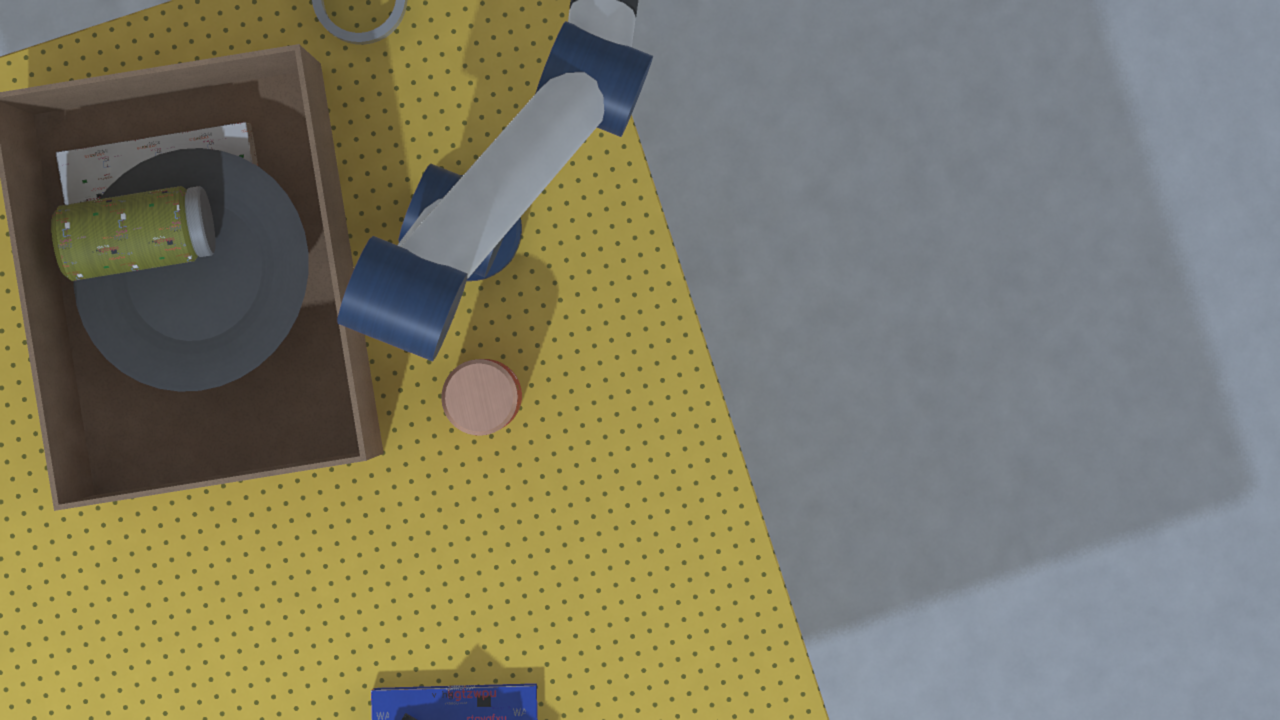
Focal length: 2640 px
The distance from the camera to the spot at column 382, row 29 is 2.65 metres.
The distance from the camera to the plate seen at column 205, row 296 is 2.61 metres.
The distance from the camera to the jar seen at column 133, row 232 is 2.55 metres.
